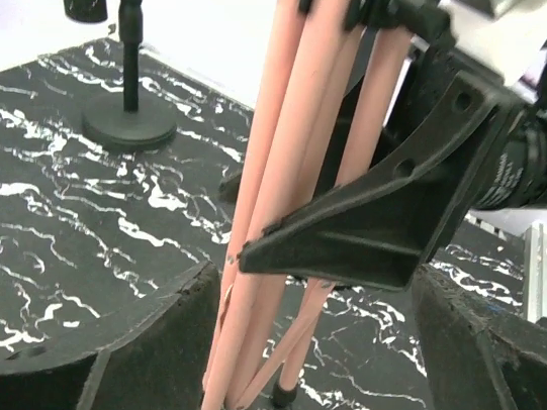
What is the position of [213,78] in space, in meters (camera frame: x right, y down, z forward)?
(-0.095, -0.208, 0.740)

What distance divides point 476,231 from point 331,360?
1.021ft

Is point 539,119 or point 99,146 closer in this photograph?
point 539,119

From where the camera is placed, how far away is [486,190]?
201 mm

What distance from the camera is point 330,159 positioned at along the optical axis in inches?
7.89

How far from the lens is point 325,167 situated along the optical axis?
20.2cm

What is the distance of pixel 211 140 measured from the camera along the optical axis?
0.585 meters

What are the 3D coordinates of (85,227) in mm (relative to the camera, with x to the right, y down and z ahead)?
(-178, 22, 438)

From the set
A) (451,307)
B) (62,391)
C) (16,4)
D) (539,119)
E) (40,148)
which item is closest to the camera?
(62,391)

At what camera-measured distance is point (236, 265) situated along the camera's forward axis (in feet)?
0.777

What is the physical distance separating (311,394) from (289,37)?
11.70 inches

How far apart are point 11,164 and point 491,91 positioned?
0.477m

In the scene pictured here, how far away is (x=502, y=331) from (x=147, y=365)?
73 mm

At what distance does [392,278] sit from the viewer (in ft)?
0.662

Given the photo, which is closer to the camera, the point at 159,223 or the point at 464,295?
the point at 464,295

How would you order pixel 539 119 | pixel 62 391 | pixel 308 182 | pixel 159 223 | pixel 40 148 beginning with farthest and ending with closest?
pixel 40 148 > pixel 159 223 > pixel 539 119 > pixel 308 182 > pixel 62 391

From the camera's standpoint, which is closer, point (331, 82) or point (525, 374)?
point (525, 374)

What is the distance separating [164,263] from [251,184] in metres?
0.259

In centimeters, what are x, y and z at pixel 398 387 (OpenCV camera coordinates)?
(11.4, 16.5, 38.0)

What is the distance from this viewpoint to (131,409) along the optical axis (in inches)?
3.37

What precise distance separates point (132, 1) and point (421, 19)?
40.3 cm

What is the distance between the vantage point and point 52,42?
665 mm

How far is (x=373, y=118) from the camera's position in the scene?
178 millimetres
